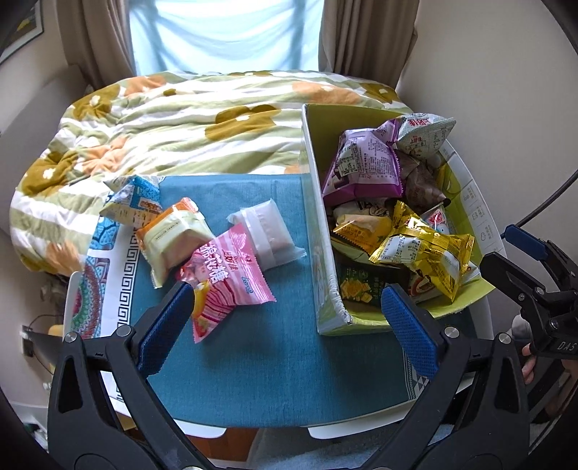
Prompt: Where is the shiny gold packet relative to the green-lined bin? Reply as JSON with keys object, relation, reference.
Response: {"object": "shiny gold packet", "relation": "in", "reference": "green-lined bin"}

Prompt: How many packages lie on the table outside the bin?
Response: Four packages

Prompt: What is the distance between the camera and the pink pack @ (224, 286)?
Response: 234 millimeters

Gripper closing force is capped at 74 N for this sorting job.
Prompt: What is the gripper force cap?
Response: The gripper closing force is capped at 74 N.

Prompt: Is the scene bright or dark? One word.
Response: Bright

Prompt: dist the pink pack @ (224, 286) to the tabletop @ (253, 362)?
Response: 114 millimeters

Prompt: What depth does the camera see the point at (249, 165) at?
Response: 667 millimeters

Prompt: How much further from the camera does the tabletop @ (253, 362) appear to be than the box @ (327, 275)?
Response: 63 millimeters

